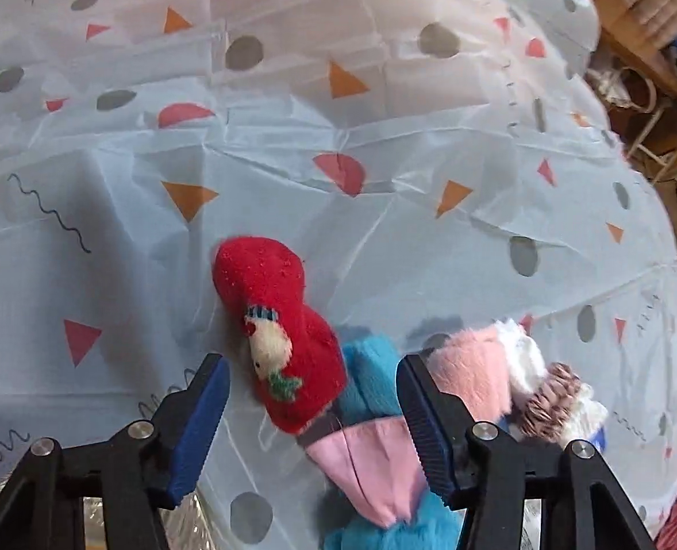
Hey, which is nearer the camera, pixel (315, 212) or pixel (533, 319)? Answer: pixel (315, 212)
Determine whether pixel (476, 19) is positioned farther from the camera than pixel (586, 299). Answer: no
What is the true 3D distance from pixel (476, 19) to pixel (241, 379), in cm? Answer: 29.8 cm
